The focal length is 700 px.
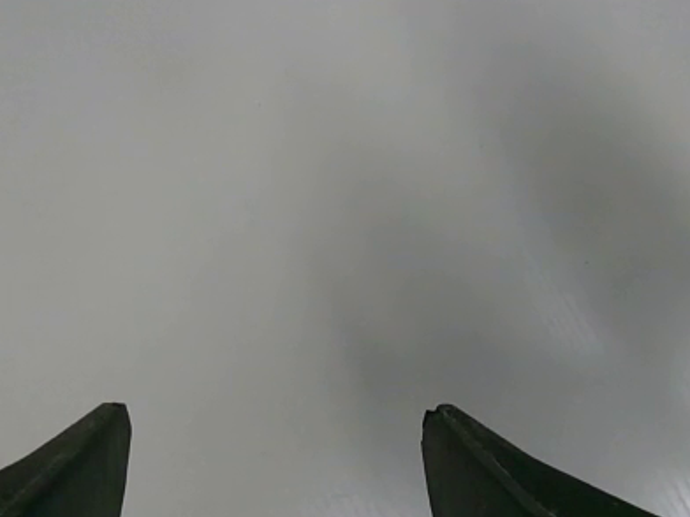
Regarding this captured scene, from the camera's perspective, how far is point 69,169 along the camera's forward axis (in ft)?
1.26

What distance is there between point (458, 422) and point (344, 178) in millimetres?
207

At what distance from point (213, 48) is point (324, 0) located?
62 mm

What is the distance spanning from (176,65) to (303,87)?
75 mm

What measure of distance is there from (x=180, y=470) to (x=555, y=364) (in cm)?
19.1

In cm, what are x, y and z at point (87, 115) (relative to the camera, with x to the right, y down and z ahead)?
(-14.4, -8.0, 38.2)

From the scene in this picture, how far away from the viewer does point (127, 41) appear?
14.79 inches

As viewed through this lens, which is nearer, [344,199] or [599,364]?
[599,364]

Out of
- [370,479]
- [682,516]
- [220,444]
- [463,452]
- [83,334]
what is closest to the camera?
[463,452]

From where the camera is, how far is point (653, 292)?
0.27m

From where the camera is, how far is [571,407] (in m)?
0.28

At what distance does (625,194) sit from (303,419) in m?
0.17

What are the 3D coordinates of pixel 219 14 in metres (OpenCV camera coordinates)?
(-0.064, -0.122, 0.355)

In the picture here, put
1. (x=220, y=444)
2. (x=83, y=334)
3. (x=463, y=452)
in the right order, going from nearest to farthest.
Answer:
1. (x=463, y=452)
2. (x=220, y=444)
3. (x=83, y=334)

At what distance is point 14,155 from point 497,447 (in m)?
0.37

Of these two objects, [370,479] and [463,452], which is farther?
[370,479]

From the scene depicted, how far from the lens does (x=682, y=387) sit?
26.7 centimetres

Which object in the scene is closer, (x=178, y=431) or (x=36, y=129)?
(x=178, y=431)

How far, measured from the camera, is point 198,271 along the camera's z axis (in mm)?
348

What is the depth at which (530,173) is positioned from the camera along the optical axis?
294 mm

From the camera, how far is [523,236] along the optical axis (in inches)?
11.53

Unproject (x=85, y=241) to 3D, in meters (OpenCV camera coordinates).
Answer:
(-0.144, -0.009, 0.376)

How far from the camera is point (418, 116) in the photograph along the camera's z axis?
0.31m
